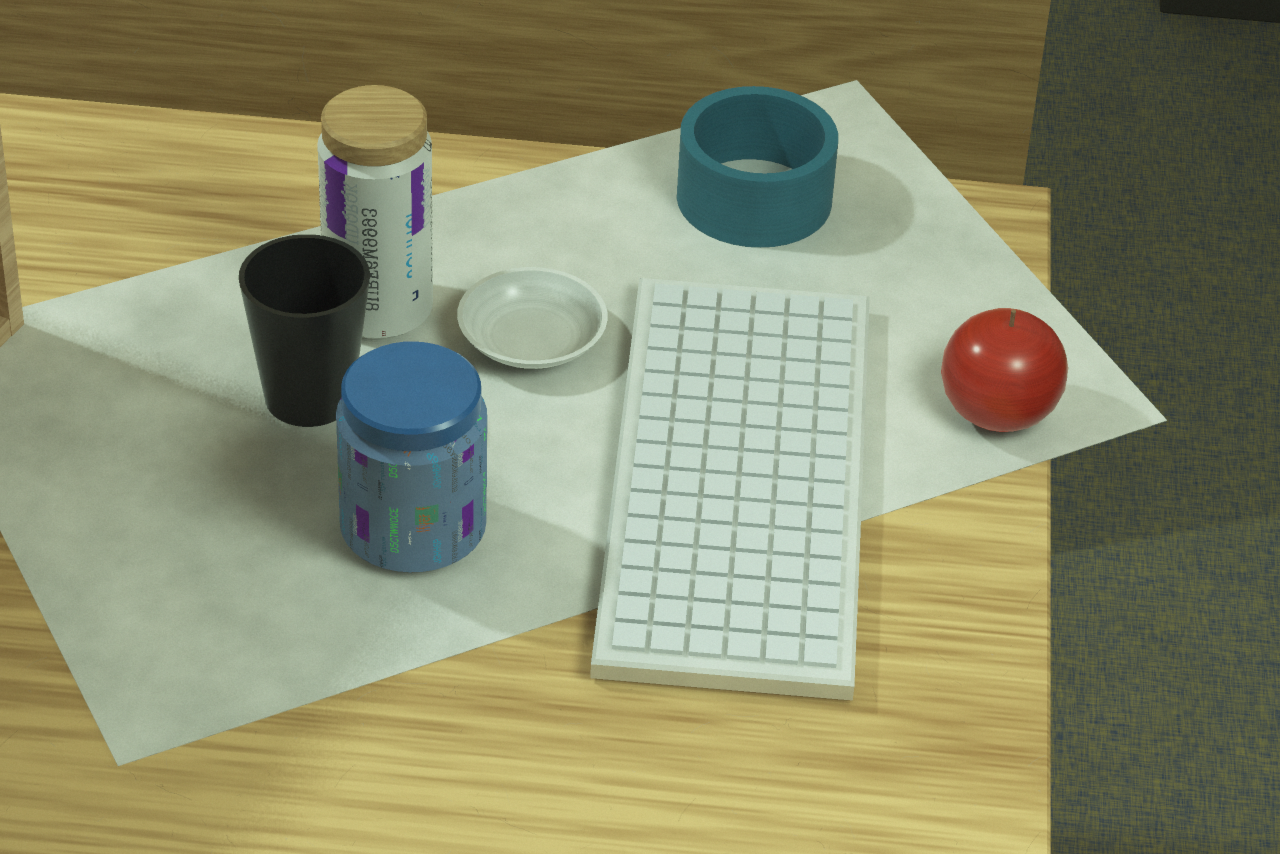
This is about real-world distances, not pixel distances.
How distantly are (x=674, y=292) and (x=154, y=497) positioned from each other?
1.037 ft

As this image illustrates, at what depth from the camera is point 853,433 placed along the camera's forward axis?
1.685 m

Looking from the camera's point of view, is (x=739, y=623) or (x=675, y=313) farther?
(x=675, y=313)

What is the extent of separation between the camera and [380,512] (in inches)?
62.24

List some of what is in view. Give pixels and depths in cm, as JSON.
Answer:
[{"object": "keyboard", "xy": [737, 492], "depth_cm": 164.7}, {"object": "cup", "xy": [304, 322], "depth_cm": 163.0}]

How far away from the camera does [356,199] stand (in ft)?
5.499

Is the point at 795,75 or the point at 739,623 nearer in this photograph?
the point at 739,623

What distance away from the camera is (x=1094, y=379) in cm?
174.7

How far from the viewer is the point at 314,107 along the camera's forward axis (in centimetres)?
228.0

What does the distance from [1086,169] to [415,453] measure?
148.7cm

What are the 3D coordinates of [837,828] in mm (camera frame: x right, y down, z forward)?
(94, 191, 1498)

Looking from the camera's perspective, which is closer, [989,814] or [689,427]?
[989,814]

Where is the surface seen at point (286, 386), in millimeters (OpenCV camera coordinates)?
(-187, -21, 1670)

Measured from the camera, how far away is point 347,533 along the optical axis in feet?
5.289

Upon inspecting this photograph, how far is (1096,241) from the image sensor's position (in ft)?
9.337

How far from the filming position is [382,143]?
1.656m

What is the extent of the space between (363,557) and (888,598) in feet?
0.883

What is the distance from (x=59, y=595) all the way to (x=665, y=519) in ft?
1.019
